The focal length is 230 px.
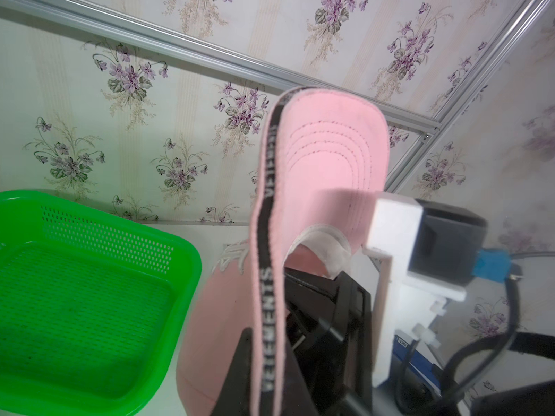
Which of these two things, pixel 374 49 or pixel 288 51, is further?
pixel 374 49

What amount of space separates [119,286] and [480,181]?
2.865 ft

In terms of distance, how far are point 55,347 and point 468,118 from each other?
39.41 inches

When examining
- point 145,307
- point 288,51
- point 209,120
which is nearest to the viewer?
point 145,307

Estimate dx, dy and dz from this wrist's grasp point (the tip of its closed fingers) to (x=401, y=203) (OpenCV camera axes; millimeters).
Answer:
(64, -51, 19)

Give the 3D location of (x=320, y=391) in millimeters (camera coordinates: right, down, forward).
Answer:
(22, 88, 122)

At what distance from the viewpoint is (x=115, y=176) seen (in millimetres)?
495

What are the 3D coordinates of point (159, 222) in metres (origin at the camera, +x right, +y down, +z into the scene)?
(-0.315, 0.036, 0.603)

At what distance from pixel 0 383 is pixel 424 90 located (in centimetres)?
92.4

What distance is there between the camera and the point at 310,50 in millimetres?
471

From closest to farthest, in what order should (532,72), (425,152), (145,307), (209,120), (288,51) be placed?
1. (145,307)
2. (288,51)
3. (209,120)
4. (532,72)
5. (425,152)

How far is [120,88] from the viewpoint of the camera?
1.326 feet

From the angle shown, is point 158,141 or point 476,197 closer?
point 158,141

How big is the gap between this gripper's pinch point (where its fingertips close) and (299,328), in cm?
4.7

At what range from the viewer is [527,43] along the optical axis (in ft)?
1.85

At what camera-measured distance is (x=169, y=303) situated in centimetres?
44.7

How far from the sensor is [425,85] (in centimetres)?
61.5

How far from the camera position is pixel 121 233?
42.6 cm

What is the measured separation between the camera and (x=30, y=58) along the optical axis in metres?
0.34

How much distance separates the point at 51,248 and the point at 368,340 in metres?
0.57

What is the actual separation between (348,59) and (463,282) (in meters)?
0.52

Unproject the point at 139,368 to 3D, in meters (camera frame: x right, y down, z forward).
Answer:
(-0.220, 0.240, 0.363)

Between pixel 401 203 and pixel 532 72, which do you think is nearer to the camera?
pixel 401 203

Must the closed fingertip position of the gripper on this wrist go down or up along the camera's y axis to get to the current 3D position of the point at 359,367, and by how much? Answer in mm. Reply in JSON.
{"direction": "down", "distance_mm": 29}

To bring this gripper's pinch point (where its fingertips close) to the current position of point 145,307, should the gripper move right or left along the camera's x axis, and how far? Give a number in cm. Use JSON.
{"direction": "left", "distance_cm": 24.2}

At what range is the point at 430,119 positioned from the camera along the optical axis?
66.7cm

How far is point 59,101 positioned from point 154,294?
0.36 meters
